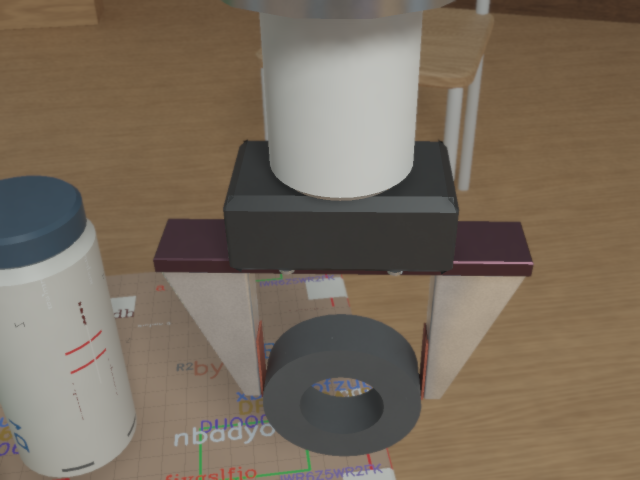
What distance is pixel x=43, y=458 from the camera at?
35.6 centimetres
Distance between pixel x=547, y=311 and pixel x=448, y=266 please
135.6 centimetres
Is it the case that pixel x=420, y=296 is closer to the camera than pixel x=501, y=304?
no
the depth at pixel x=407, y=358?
27.4 centimetres
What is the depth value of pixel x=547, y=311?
150.2 centimetres
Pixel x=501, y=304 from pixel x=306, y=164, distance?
9.0 centimetres
